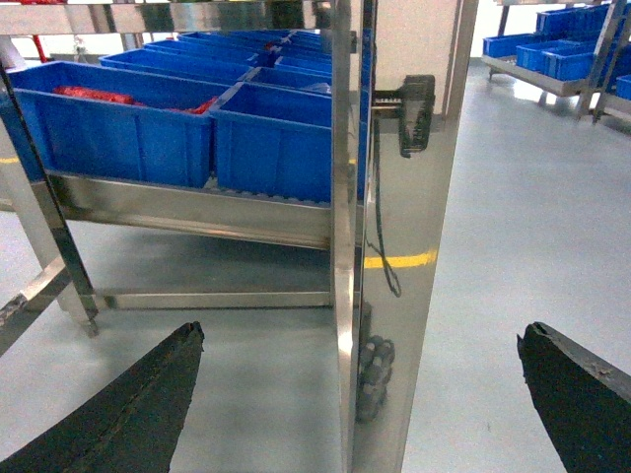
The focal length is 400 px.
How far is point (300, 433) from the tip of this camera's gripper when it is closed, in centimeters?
67.5

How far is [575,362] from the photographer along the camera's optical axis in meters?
0.079

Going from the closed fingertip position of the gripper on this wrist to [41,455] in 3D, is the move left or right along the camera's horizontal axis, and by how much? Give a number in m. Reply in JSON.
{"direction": "left", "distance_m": 0.053}

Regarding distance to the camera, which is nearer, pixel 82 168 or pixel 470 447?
pixel 470 447

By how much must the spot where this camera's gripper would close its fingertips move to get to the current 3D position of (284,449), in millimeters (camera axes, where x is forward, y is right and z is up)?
(569, -75, -330)

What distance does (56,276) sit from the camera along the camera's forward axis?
0.760 meters

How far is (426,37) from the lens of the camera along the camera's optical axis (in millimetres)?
142

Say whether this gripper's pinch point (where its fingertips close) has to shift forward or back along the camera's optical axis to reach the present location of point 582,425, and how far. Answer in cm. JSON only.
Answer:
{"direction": "back", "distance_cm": 2.4}

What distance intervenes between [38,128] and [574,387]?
99.1 centimetres

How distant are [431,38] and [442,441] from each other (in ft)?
2.299

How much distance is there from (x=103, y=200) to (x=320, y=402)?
618 mm

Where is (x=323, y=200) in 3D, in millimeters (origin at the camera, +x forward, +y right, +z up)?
(916, 3, 103)

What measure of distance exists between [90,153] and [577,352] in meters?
0.957

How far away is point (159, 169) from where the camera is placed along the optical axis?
0.855 m

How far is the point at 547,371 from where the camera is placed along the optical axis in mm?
86

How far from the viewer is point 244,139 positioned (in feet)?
2.706

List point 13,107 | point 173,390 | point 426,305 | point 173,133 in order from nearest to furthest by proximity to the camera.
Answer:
point 173,390 < point 426,305 < point 13,107 < point 173,133

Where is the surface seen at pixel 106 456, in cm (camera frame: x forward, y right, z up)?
(6.7, -3.7, -3.7)

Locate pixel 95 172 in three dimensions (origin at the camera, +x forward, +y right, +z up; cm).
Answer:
(86.0, -50.0, 15.8)

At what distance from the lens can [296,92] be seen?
42.63 inches

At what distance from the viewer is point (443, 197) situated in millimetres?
179

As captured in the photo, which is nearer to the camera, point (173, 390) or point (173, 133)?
point (173, 390)

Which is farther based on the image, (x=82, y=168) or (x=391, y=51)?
(x=82, y=168)

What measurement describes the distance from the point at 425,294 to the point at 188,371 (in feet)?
0.465

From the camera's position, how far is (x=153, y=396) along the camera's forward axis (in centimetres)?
8.0

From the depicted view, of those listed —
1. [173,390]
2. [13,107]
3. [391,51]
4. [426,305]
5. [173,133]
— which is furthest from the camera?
[173,133]

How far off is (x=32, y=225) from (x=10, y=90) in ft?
0.882
